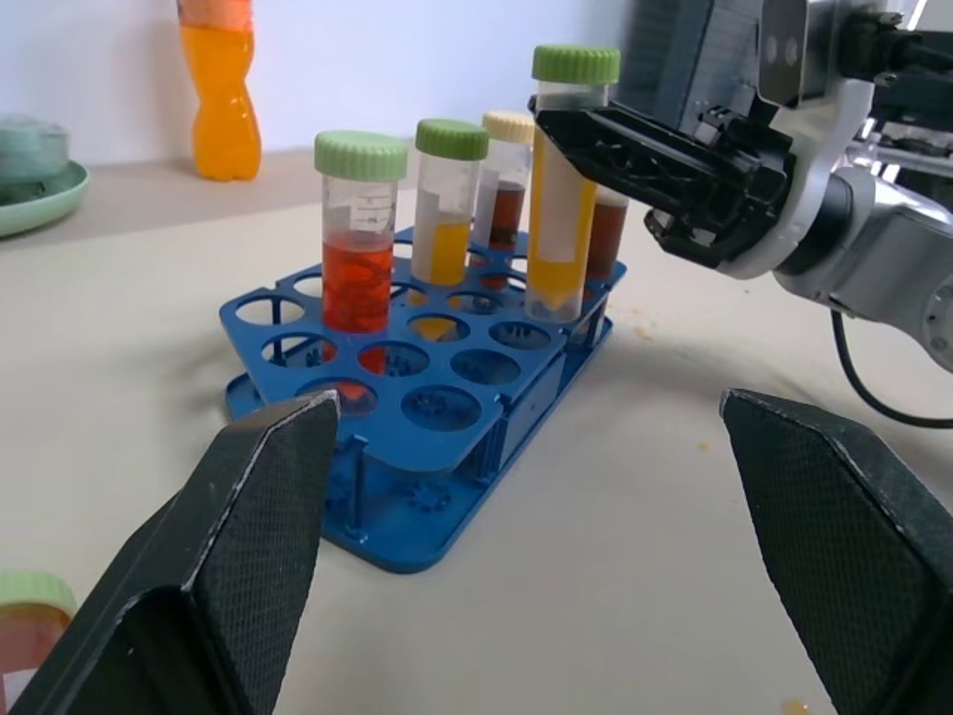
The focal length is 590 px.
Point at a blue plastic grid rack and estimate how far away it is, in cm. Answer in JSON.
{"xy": [435, 428], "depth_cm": 20.5}
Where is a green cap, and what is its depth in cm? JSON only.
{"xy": [346, 155], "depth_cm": 20.6}
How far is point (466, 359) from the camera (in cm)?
24.3
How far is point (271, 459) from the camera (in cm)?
7.4
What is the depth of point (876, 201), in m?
0.25
